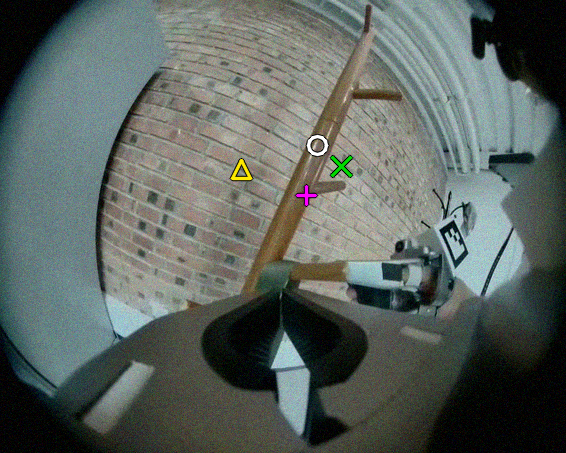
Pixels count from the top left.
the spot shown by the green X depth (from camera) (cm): 52.9
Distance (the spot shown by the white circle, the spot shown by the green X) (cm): 47.4
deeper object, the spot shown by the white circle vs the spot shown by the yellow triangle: spot shown by the yellow triangle
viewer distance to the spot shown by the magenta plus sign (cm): 15.0
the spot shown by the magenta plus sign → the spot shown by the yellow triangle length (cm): 36.0
